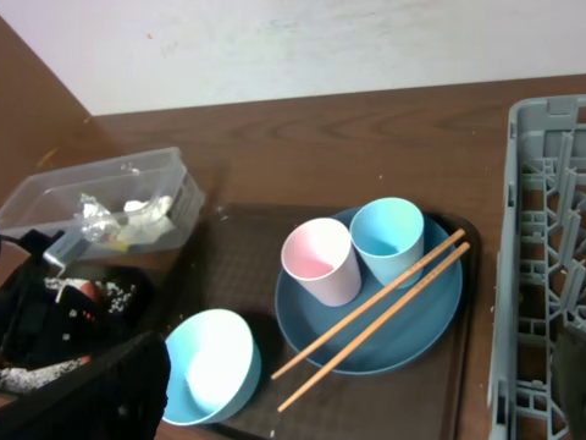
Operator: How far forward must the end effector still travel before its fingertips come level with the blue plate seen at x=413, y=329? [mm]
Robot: 257
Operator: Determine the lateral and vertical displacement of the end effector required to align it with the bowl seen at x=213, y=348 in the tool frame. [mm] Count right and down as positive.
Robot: (-162, 255)
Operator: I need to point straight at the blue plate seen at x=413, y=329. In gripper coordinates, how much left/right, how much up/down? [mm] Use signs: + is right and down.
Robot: (62, 206)
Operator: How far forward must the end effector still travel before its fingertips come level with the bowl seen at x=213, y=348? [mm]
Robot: 279
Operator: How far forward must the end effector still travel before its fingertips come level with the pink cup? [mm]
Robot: 325
